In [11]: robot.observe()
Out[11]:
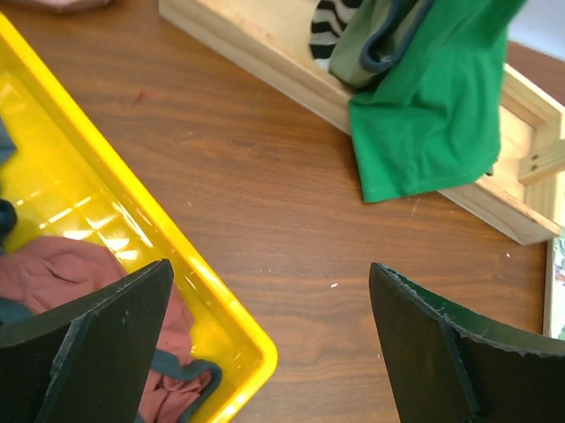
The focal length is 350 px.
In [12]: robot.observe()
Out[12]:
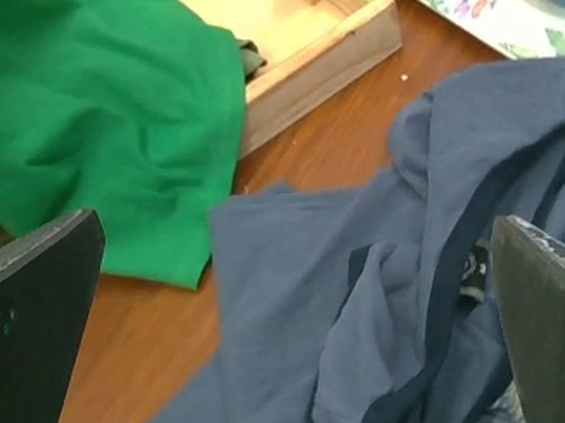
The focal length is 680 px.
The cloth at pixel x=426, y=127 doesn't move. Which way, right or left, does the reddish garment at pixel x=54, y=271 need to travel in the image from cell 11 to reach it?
Right
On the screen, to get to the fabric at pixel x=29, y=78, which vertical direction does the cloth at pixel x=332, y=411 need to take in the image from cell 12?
Up
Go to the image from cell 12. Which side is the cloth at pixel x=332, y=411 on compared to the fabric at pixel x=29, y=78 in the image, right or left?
Right
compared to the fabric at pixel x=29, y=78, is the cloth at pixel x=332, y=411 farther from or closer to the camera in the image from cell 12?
Closer
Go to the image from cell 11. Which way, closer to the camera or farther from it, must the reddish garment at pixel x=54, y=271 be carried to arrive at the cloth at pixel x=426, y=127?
Farther
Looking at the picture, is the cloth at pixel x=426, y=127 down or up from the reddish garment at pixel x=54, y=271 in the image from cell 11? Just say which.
Up
